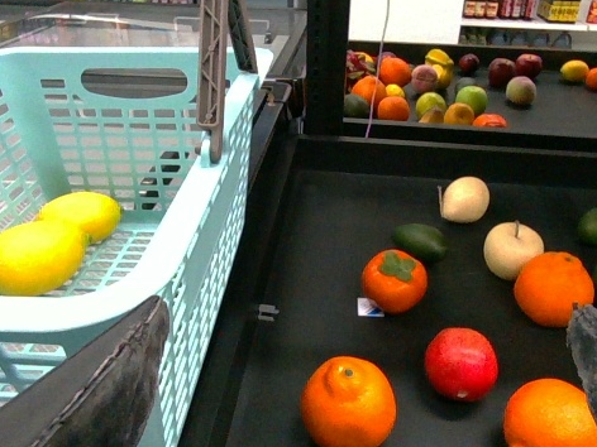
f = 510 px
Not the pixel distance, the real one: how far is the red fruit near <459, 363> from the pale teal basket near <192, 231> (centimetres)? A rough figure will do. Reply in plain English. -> The estimated distance from the pale teal basket near <192, 231> to the red fruit near <459, 363> is 41 cm.
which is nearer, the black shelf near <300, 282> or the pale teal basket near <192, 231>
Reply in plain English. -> Between the pale teal basket near <192, 231> and the black shelf near <300, 282>, the nearer to the camera turns out to be the pale teal basket.
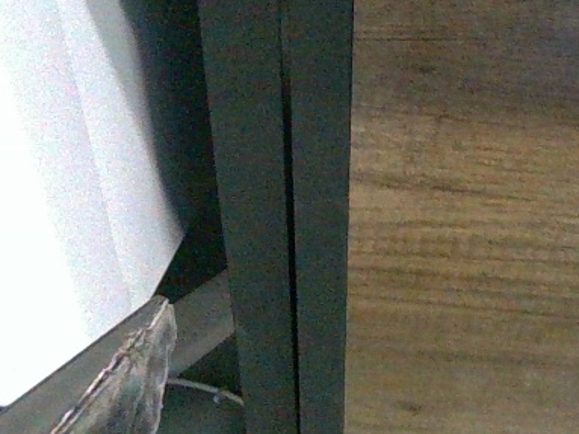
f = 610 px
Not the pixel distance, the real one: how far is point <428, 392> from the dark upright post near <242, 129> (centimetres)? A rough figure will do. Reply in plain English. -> The estimated distance from the dark upright post near <242, 129> to point <428, 392> is 22 cm.
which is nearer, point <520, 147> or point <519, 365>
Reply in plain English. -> Between point <519, 365> and point <520, 147>, the nearer to the camera turns out to be point <520, 147>.
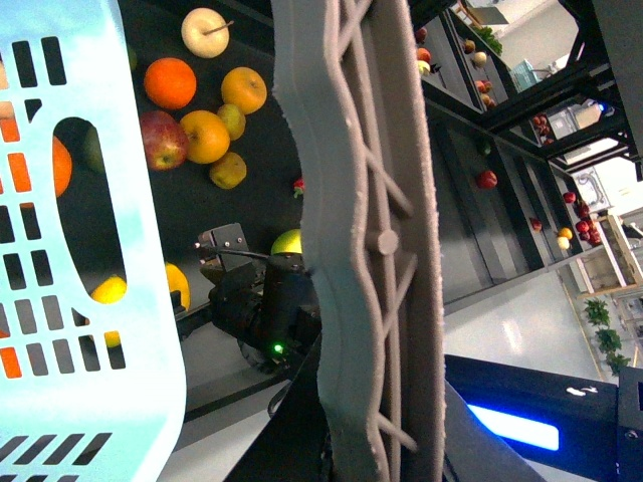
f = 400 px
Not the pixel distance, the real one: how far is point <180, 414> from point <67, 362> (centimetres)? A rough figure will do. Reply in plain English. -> The estimated distance from point <67, 362> to point <180, 414> is 8 cm.
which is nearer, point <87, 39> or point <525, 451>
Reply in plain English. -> Between point <525, 451> and point <87, 39>, the nearer to the camera turns out to be point <87, 39>.
